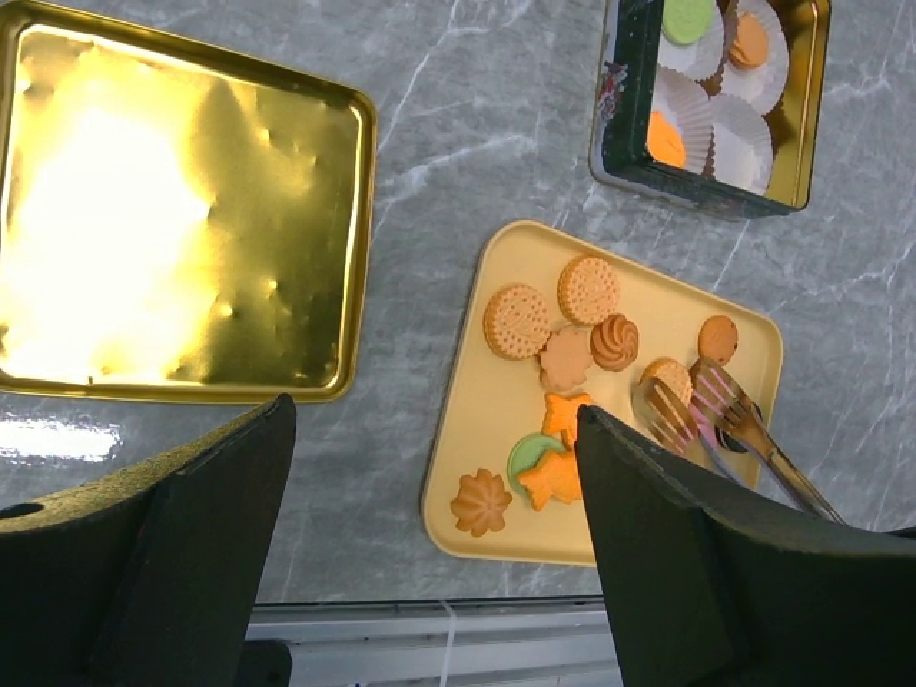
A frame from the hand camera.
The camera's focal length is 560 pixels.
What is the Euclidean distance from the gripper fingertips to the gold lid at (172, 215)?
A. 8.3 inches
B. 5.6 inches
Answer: A.
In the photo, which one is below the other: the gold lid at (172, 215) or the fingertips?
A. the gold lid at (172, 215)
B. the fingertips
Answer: B.
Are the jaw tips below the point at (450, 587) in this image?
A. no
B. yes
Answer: A.
